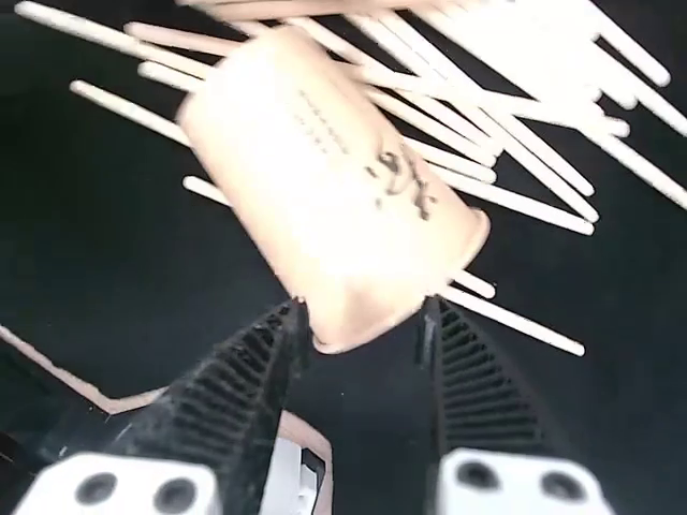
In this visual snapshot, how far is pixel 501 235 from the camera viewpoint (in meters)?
0.212

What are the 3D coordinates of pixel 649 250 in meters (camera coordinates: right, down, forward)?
(0.138, 0.000, 0.217)

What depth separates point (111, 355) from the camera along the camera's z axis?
22.1cm

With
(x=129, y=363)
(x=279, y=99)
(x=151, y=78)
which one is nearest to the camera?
(x=279, y=99)

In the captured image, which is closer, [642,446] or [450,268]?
[450,268]

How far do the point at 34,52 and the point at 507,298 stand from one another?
0.715 feet

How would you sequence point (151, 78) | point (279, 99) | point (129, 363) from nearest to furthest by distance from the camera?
1. point (279, 99)
2. point (151, 78)
3. point (129, 363)

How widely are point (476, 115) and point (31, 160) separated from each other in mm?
179

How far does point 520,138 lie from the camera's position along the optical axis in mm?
200

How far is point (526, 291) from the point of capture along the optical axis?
220 millimetres

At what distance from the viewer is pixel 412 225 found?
0.143 m

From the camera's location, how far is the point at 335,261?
144mm

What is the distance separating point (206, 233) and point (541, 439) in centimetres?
15.7

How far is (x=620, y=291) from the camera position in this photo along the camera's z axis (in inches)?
8.76

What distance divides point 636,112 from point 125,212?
0.213 meters

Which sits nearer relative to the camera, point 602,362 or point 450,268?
point 450,268

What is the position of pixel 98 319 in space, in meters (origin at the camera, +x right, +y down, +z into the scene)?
(-0.106, 0.030, 0.216)

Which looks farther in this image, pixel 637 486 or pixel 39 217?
pixel 637 486

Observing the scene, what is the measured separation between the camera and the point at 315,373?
0.229 m

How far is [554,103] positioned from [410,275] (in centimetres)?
10.6

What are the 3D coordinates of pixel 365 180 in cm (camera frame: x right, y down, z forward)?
(0.8, -2.0, 14.2)

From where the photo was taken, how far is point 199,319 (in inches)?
8.58

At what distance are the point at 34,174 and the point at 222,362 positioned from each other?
5.70 inches
